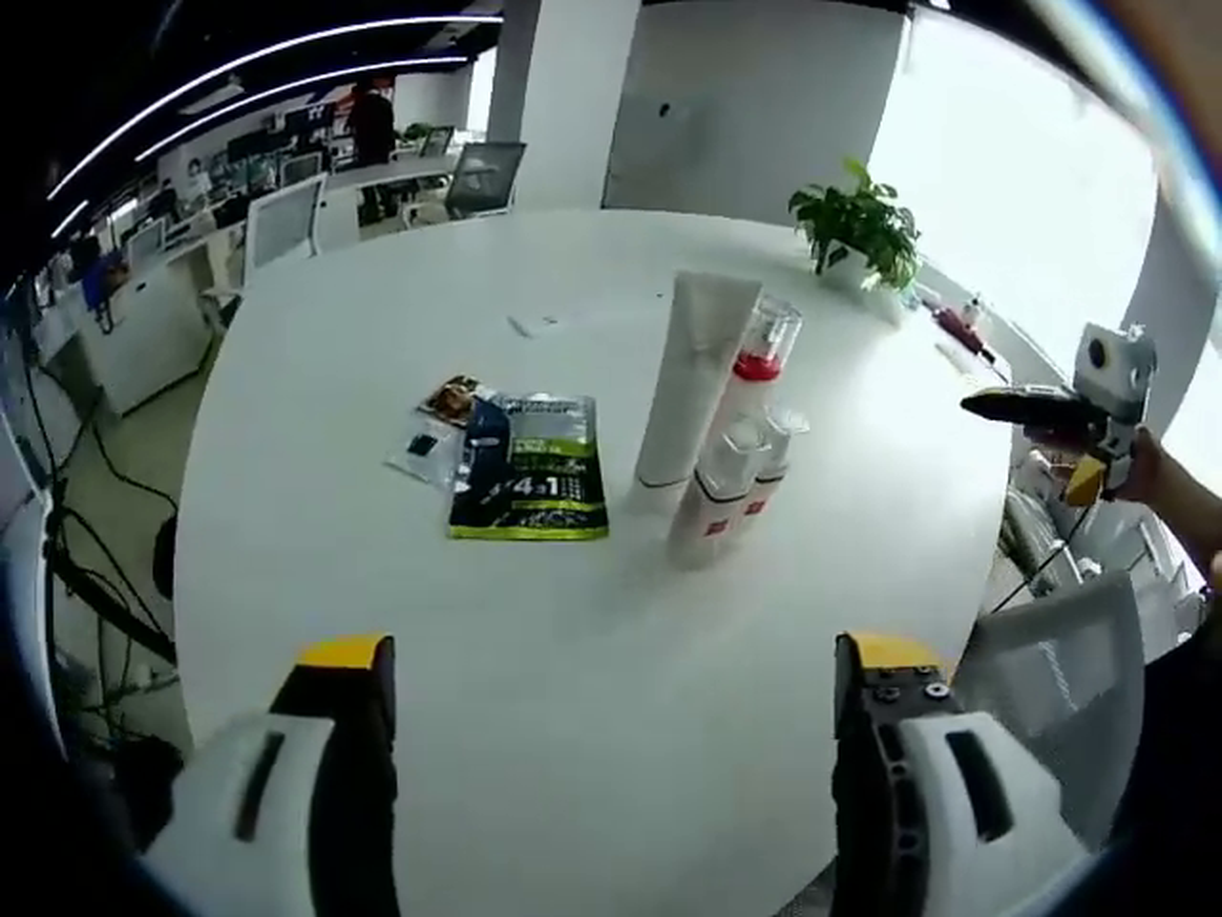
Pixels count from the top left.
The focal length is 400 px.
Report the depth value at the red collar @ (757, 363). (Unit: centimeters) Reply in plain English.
The camera sees the red collar @ (757, 363) at a depth of 24.5 cm.
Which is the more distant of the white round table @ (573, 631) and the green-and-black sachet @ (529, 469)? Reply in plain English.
In terms of distance to the camera, between the white round table @ (573, 631) and the green-and-black sachet @ (529, 469) the larger belongs to the green-and-black sachet.
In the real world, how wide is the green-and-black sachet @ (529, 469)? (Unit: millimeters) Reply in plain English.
The width of the green-and-black sachet @ (529, 469) is 118 mm.
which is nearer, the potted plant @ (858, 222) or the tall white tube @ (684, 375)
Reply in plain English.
Depth-wise, of the potted plant @ (858, 222) and the tall white tube @ (684, 375), the nearer is the tall white tube.
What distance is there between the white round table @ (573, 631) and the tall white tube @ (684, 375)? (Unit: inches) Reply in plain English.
From the white round table @ (573, 631) to the tall white tube @ (684, 375) it is 6.7 in.
